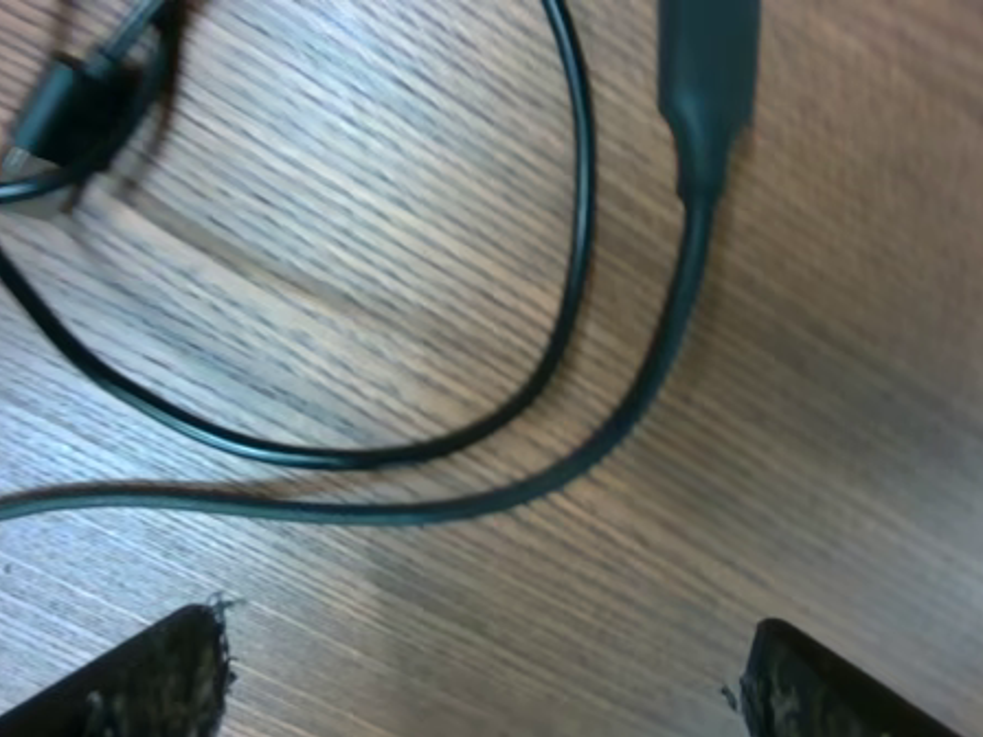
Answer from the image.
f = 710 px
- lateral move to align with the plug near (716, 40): right by 1.4 inches
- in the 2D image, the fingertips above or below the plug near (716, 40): below
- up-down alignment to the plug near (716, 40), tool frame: up by 2.9 inches
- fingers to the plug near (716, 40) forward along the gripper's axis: 2.2 inches
